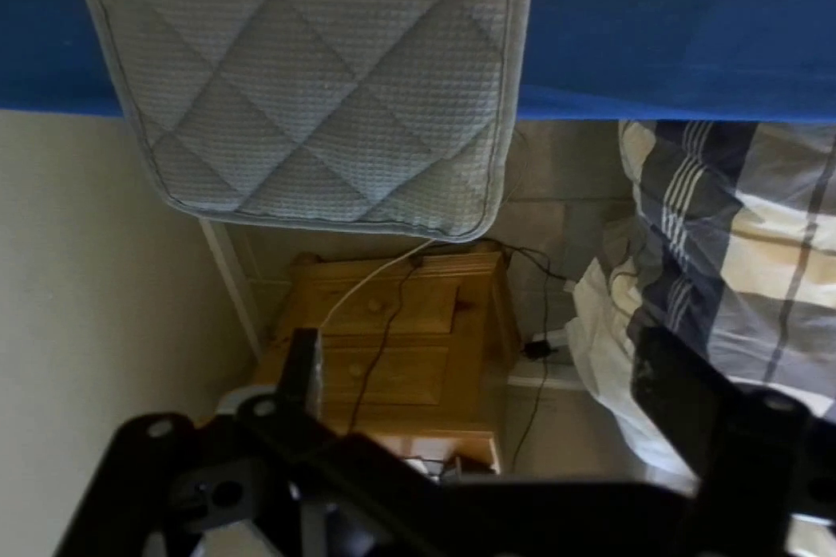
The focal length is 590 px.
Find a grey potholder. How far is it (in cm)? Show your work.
Location: (318, 95)
Edge pixels: (125, 111), (514, 111)
Apparent size = 514 - 125 = 389 px
Physical size ≈ 20.0 cm
Depth = focal length · physical size / apparent size = 590 · 20.0 / 389 = 30.3 cm
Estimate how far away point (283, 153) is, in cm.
30.4
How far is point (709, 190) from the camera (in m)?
0.748
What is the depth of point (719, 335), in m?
0.913
